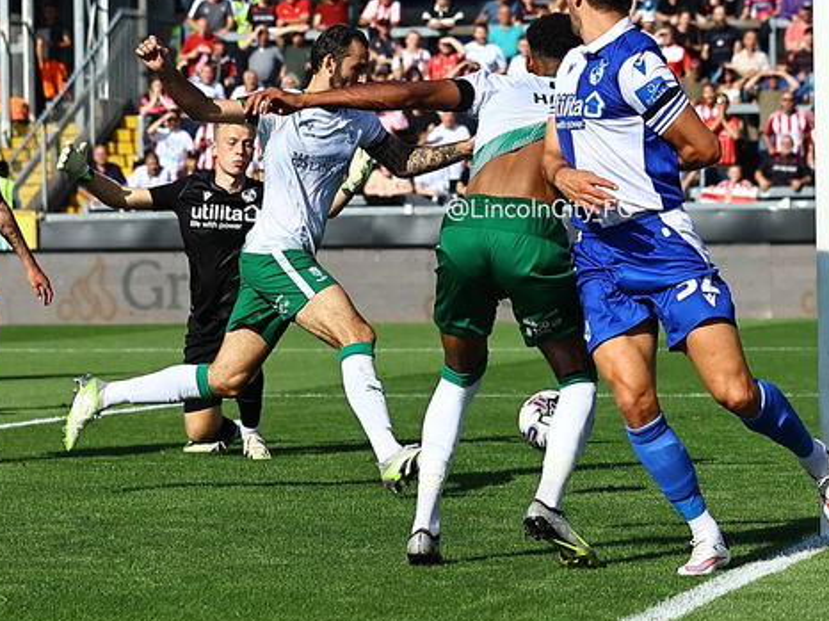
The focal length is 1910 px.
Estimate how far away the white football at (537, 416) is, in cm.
839.1
